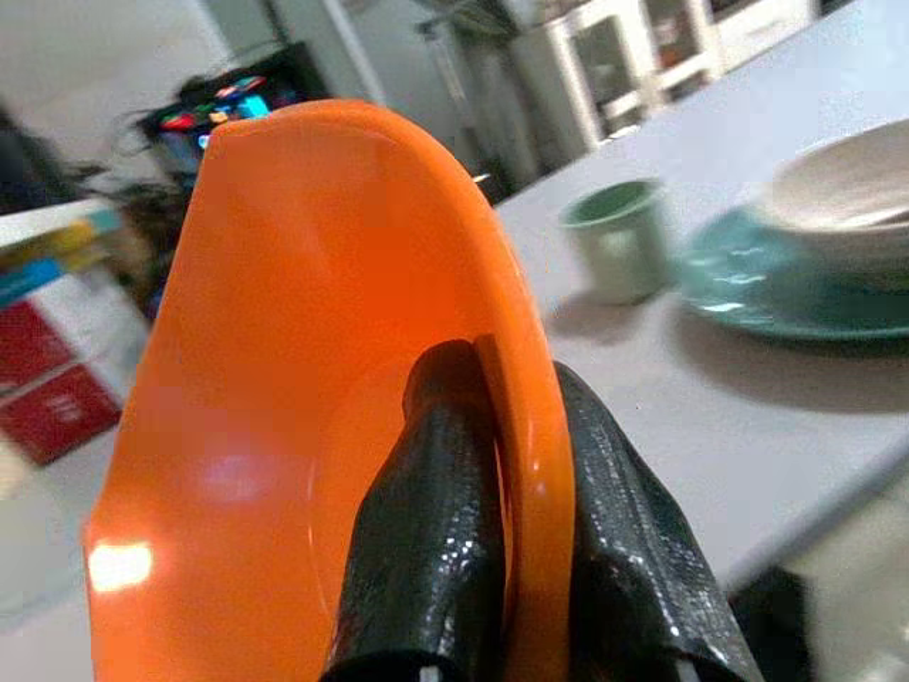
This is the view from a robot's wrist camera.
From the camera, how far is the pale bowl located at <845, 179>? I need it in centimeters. 36.7 centimeters
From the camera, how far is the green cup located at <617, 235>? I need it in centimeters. 43.2 centimeters
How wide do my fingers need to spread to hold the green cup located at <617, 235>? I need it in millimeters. 68 millimeters
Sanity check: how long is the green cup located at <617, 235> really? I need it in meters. 0.096 meters
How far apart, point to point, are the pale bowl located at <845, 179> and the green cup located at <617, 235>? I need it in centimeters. 14.6 centimeters
